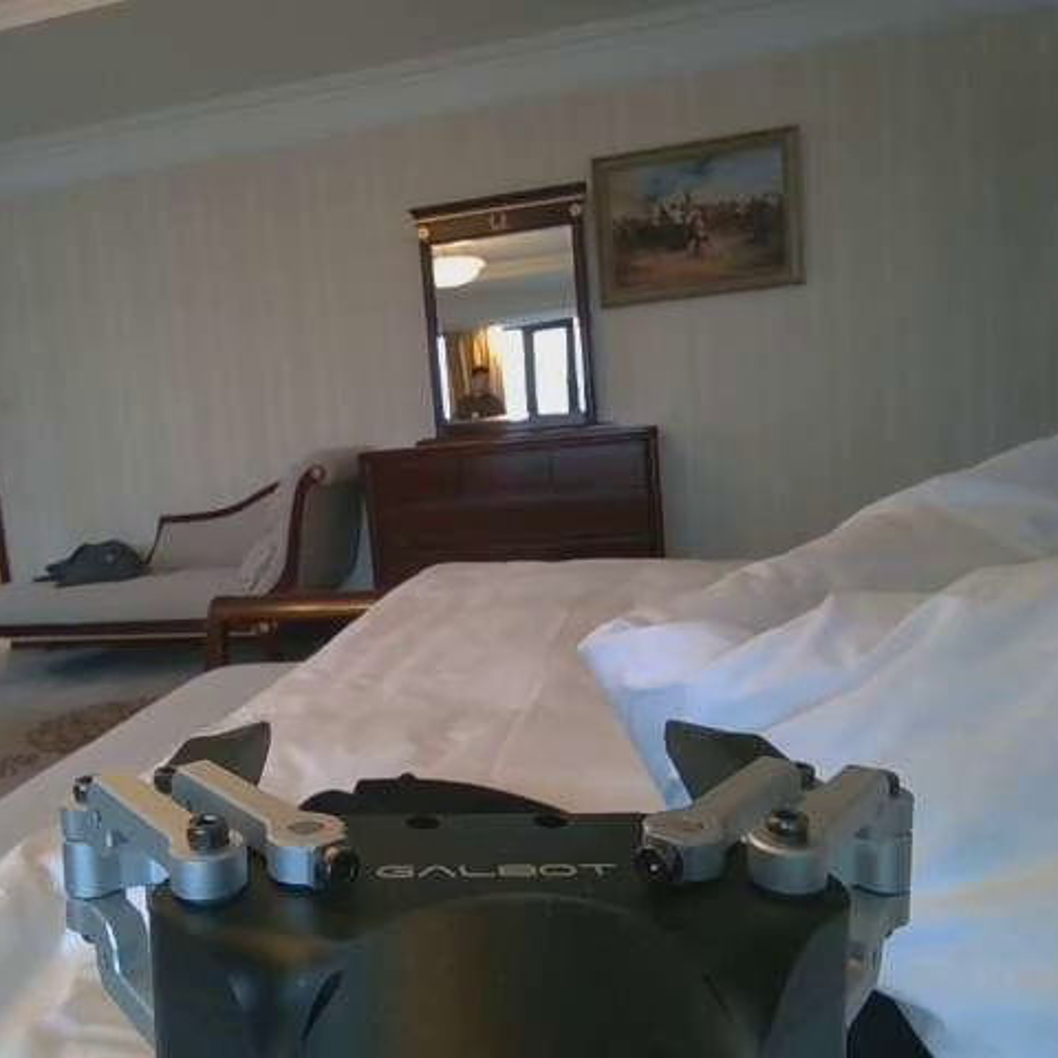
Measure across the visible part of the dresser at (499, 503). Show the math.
True size ~ 107.8 cm
Edge pixels: (371, 519), (658, 485)
Size in the image = sqrt((658 - 371)**2 + (519 - 485)**2) = 289 px
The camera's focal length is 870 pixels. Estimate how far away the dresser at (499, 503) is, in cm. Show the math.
Distance = focal length * true size / size in the image = 870 * 107.8 / 289 = 324.5 cm
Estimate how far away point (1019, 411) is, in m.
3.160
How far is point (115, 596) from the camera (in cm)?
344.3
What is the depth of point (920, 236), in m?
3.169
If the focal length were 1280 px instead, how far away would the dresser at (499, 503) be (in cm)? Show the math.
Distance = focal length * true size / size in the image = 1280 * 107.8 / 289 = 477.5 cm
